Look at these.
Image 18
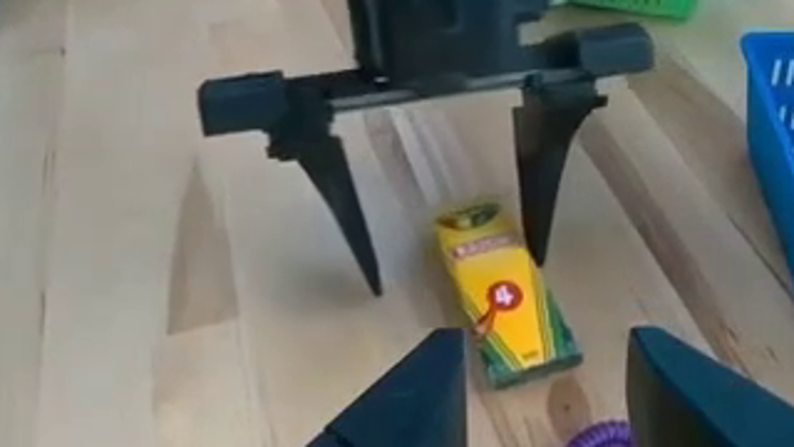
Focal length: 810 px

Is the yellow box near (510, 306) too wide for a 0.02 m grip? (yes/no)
Yes.
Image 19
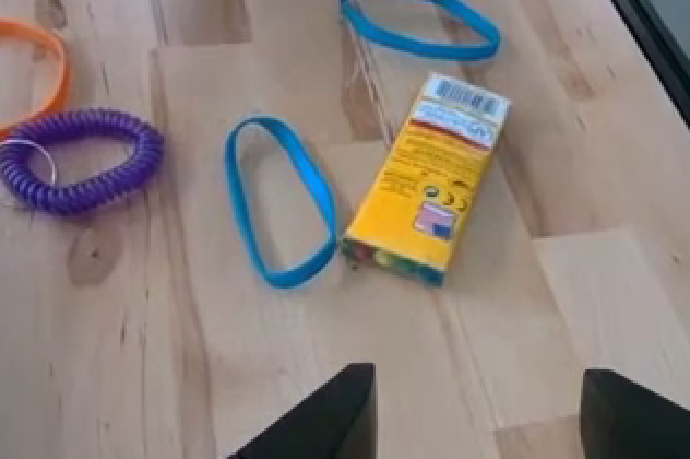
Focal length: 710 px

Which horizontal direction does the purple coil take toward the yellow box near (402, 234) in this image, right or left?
Right.
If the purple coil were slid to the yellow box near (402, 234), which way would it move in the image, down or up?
Down.
